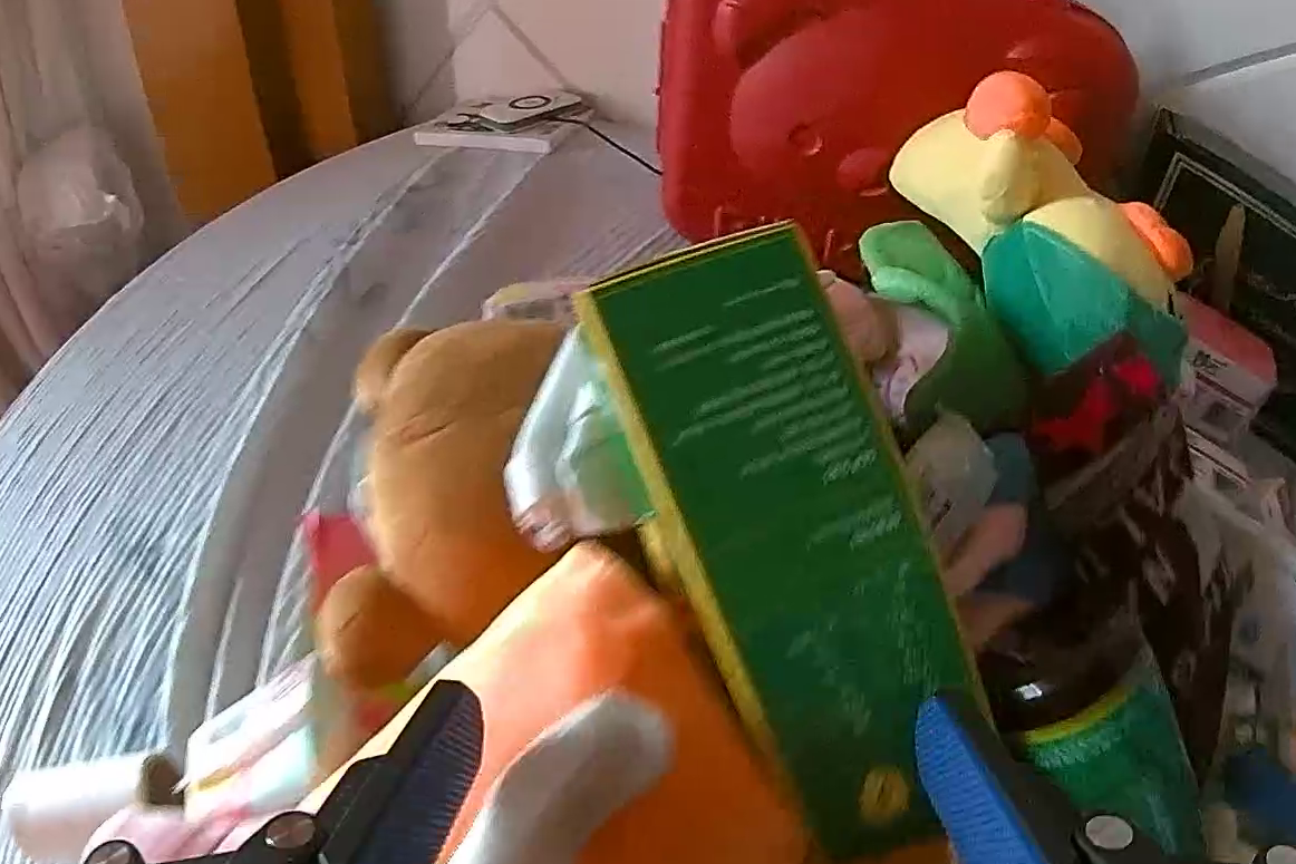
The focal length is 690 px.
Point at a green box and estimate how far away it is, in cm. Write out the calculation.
Position in the image: (792, 534)
Edge pixels: (683, 588), (914, 505)
Apparent span = sqrt((914 - 683)**2 + (588 - 505)**2) = 245 px
Physical span ~ 5.3 cm
Distance = focal length * physical span / apparent span = 690 * 5.3 / 245 = 14.9 cm
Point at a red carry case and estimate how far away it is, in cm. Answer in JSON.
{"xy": [810, 41], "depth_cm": 30.5}
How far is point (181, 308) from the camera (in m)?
0.414
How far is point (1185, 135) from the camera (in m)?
0.328
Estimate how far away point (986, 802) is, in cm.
8.3
